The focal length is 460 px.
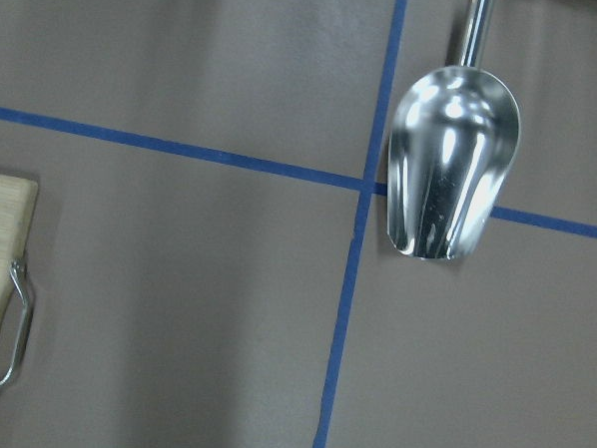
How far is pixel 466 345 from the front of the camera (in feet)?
1.240

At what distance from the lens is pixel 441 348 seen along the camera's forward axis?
1.238ft

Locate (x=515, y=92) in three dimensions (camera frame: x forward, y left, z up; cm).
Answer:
(38.7, -18.4, 11.2)

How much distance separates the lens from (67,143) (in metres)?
0.376

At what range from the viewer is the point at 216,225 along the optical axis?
37.7 cm

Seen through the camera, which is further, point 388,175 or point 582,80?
point 582,80

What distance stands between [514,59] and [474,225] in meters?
0.154

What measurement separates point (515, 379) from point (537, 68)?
0.262 meters

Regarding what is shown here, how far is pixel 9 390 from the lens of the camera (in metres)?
0.366

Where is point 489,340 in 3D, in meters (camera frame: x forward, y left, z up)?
(0.379, -0.157, -0.096)

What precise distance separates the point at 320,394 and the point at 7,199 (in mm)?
289

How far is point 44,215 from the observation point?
37.3 centimetres

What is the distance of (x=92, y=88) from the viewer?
37.8 centimetres

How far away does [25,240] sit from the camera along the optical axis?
368 mm

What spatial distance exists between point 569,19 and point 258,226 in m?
0.321

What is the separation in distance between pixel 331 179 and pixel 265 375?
0.168 meters

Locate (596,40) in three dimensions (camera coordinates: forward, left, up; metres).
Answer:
(0.391, -0.256, 0.158)

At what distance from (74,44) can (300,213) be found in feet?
0.763

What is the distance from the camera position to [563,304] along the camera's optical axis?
382 millimetres
